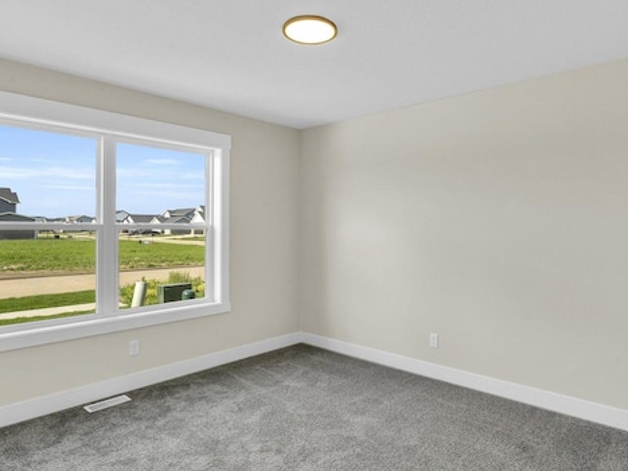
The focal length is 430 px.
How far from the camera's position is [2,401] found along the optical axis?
3143mm

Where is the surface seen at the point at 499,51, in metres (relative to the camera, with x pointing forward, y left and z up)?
(2.69, -1.20, 1.19)

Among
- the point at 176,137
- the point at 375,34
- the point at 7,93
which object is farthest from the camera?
the point at 176,137

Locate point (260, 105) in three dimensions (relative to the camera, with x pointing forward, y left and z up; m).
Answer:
(4.09, 0.49, 1.22)

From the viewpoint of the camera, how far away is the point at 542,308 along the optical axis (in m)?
3.15

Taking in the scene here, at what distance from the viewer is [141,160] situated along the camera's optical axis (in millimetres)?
3956

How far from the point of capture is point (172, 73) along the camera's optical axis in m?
3.29

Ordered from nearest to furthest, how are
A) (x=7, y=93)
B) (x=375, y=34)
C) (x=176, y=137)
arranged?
1. (x=375, y=34)
2. (x=7, y=93)
3. (x=176, y=137)

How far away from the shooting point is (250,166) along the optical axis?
15.1 feet

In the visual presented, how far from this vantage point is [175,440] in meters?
2.87

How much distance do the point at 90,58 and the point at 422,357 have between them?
3.53 metres

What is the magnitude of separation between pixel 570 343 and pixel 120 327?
3.49 m

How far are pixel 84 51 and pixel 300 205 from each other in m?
2.69

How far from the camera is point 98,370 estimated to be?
360cm

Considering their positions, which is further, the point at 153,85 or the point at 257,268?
the point at 257,268

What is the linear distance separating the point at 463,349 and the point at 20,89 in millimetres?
3888

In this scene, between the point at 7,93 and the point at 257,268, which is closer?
the point at 7,93

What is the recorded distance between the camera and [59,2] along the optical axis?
2290mm

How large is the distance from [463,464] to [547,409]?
1077 millimetres

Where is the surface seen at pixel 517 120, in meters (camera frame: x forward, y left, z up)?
(3.26, -1.59, 0.90)

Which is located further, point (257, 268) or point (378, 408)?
point (257, 268)

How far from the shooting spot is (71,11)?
7.83ft

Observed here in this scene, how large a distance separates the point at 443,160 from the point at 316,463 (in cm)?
258
